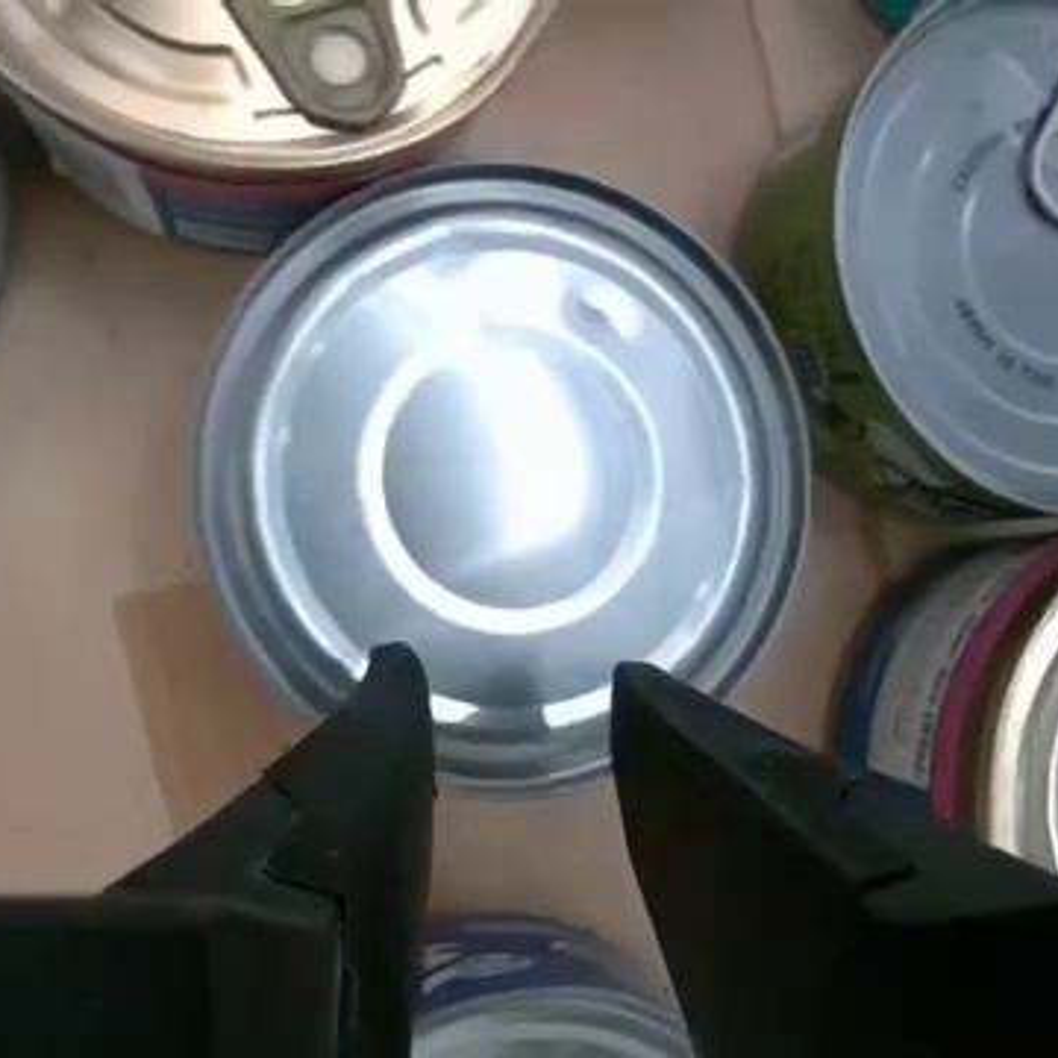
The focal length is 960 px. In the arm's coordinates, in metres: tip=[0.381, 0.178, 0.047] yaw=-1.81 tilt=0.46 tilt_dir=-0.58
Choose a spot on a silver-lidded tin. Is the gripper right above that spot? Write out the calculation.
Silver-lidded tin: pixel (504, 468)
Spot straight below the gripper: (504, 688)
Error right in the image ≈ 0.000 m
Error up in the image ≈ 0.029 m
Image right, in the arm's axes = (cos(yaw), sin(yaw)) = (cos(-1.81), sin(-1.81)) = (-0.237, -0.972)
Image up, in the arm's axes = (-sin(yaw), cos(yaw)) = (0.972, -0.237)
Move = error right × image right + error up × image up = 0.000 × (-0.237, -0.972) + 0.029 × (0.972, -0.237) = (0.028, -0.007) m
Target = tip + move = (0.381, 0.178) + (0.028, -0.007) = (0.409, 0.171) m
Length of the move = √(0.028² + (-0.007)²) = 0.029 m
Lined up (within 0.02 m)? 0.029 ≥ 0.02, so no
